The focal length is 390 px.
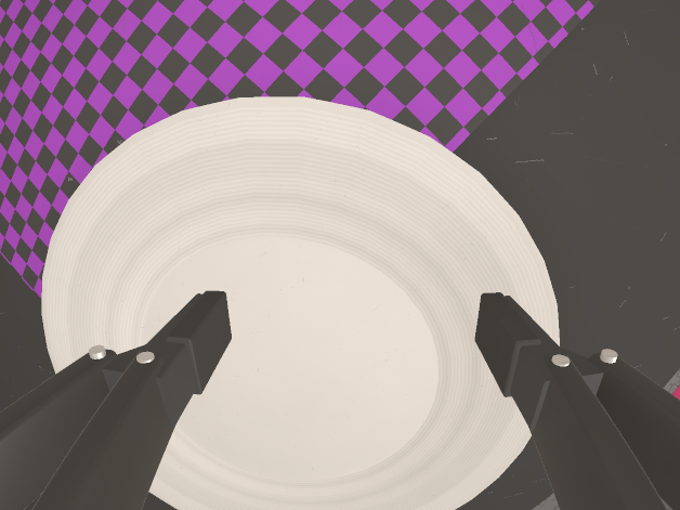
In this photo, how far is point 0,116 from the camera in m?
0.143

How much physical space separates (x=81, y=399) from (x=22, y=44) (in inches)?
7.14

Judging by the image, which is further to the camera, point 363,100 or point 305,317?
point 305,317

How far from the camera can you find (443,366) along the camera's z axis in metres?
0.173

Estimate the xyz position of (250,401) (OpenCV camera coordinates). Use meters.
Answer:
(-0.045, 0.074, 0.184)

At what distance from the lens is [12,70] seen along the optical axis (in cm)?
13.6

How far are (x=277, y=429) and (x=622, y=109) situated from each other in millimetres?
231

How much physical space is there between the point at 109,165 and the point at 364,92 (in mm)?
104

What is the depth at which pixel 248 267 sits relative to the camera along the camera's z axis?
16.1 cm

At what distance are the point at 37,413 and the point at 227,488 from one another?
178 millimetres

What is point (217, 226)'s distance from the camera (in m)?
0.153

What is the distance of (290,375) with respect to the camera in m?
0.177

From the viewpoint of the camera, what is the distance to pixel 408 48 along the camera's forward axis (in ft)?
0.439

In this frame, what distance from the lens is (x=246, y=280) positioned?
0.162 meters

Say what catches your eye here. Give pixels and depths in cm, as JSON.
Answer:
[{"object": "plate", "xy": [314, 305], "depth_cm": 16.5}]

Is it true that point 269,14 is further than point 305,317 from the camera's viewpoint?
No

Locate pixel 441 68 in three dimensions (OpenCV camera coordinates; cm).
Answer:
(3.9, -7.2, 13.6)
